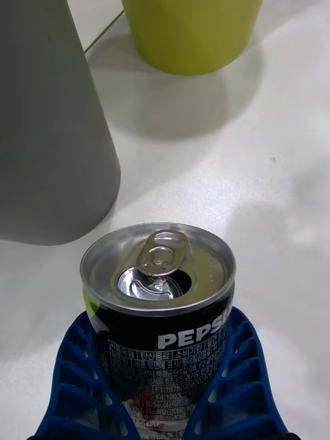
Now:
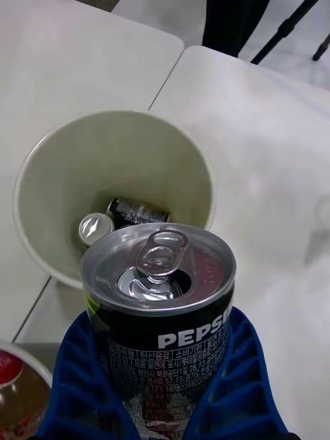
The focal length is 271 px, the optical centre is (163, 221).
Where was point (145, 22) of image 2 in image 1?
out of view
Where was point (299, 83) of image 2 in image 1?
out of view
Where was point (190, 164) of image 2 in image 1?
out of view
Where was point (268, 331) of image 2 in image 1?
out of view
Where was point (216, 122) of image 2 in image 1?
out of view
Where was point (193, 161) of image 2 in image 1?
out of view
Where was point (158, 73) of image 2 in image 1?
out of view
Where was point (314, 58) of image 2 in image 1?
out of view
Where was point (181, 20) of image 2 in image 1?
out of view
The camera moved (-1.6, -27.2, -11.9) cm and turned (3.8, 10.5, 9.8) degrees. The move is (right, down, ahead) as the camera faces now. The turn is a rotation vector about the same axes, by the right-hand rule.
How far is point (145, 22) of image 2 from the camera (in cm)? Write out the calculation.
Match in image 1: out of view, so can't triangulate
Depth ≈ 173.6 cm
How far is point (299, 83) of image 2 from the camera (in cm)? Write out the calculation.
Match in image 1: out of view, so can't triangulate
Depth ≈ 62.4 cm
